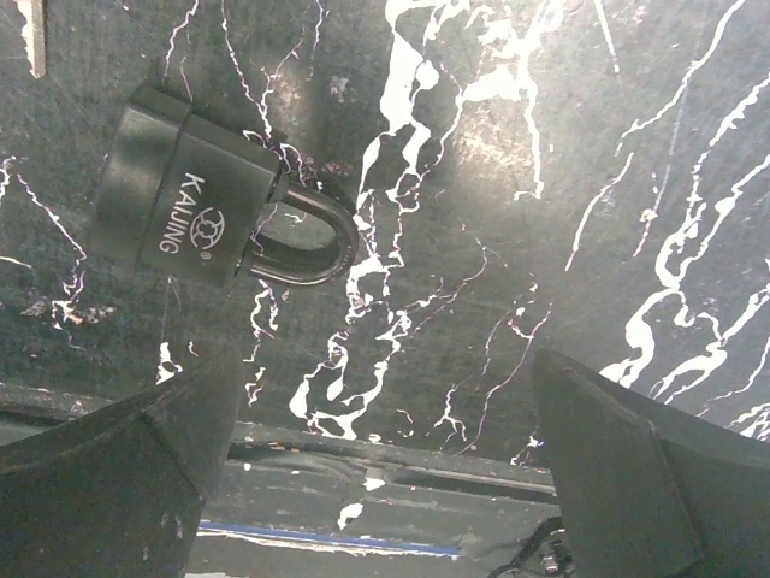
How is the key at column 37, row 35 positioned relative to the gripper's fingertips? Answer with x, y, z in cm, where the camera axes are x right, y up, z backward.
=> -10.1, 9.7, -0.9
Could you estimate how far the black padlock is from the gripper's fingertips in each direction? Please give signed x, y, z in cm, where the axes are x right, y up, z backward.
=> -5.6, 5.2, -1.3
